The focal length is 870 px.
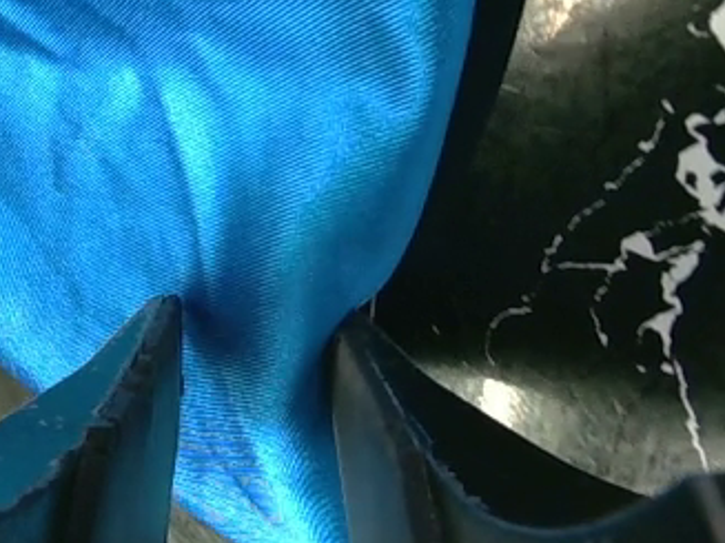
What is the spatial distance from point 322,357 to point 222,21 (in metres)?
0.05

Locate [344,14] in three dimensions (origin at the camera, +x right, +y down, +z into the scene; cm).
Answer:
(-0.2, -3.2, 10.7)

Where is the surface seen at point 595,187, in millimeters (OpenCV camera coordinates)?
(29, -11, 112)

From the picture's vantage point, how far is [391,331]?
0.15 metres

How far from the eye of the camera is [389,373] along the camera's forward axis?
0.364 feet

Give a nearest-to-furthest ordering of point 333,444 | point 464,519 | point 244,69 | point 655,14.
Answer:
point 464,519 → point 655,14 → point 244,69 → point 333,444

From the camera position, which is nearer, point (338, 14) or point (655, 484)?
point (338, 14)

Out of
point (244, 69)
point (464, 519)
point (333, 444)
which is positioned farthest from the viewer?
point (333, 444)

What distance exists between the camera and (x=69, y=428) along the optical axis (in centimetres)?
8.8

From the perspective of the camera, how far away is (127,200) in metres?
0.15

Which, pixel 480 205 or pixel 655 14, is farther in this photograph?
pixel 480 205

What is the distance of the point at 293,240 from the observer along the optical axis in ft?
0.41

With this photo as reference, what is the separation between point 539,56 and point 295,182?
1.45 inches

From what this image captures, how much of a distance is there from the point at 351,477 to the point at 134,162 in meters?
0.06

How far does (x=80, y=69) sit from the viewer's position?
0.14 metres

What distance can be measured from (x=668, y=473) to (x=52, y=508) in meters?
0.09

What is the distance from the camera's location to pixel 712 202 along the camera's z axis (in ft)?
0.34

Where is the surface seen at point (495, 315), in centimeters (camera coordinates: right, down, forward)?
(1.9, 0.6, 13.2)

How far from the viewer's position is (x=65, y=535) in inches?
2.65

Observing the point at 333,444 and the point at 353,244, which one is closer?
the point at 353,244

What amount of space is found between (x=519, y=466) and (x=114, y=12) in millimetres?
93

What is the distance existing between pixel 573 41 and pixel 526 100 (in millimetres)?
10

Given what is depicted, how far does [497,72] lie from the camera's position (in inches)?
4.41
